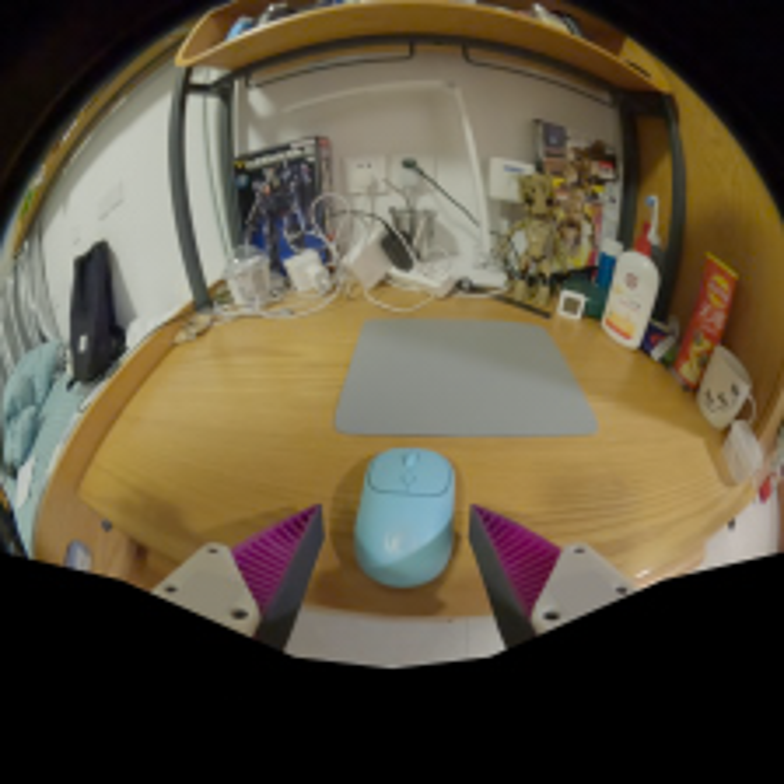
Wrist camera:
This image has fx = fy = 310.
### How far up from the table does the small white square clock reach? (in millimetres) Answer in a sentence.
Its top is 39 millimetres up.

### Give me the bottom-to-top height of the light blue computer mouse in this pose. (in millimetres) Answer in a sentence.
I'd say 35 millimetres.

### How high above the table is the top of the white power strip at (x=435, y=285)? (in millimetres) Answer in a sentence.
It reaches 34 millimetres.

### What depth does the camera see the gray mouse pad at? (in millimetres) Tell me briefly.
329 millimetres, roughly.

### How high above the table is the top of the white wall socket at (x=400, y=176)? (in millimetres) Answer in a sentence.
It reaches 242 millimetres.

